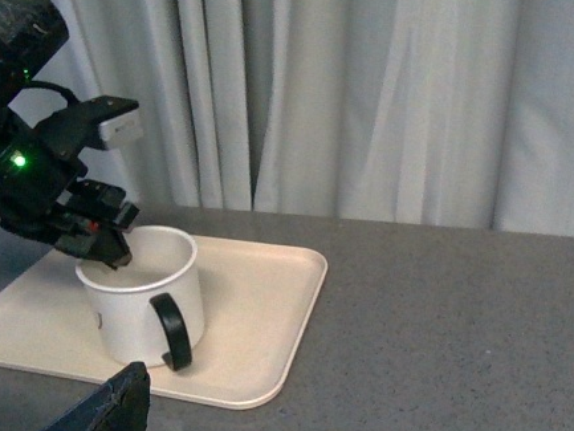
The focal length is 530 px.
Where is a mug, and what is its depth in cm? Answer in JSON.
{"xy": [146, 301], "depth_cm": 39.3}
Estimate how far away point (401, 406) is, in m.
0.403
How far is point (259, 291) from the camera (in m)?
0.534
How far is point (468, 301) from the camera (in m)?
0.516
